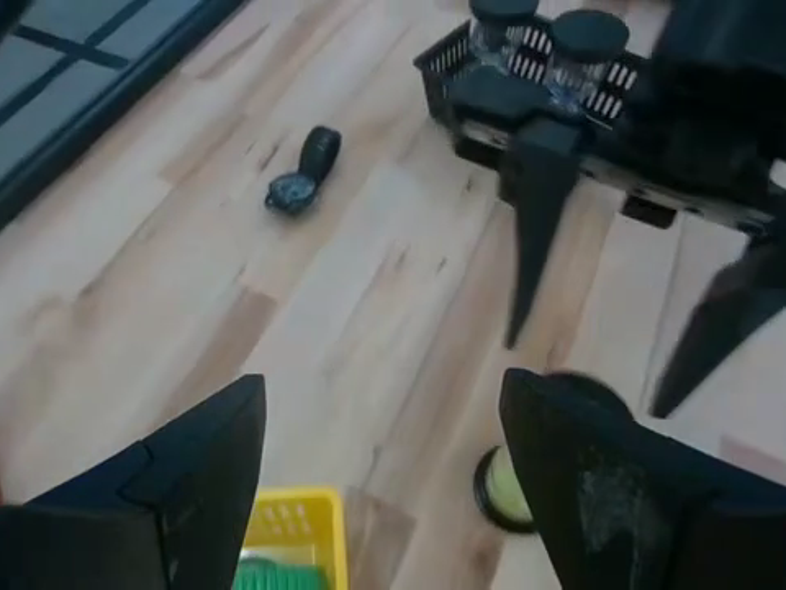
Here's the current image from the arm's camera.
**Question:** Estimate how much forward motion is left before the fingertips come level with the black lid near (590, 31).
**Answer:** I'd say 26.3 cm.

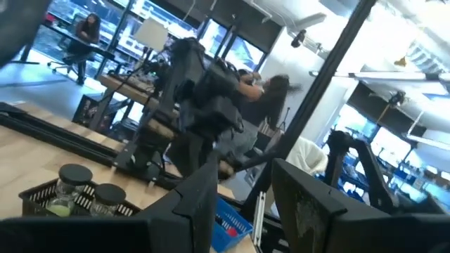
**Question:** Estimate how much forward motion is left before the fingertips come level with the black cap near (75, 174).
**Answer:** I'd say 20.5 cm.

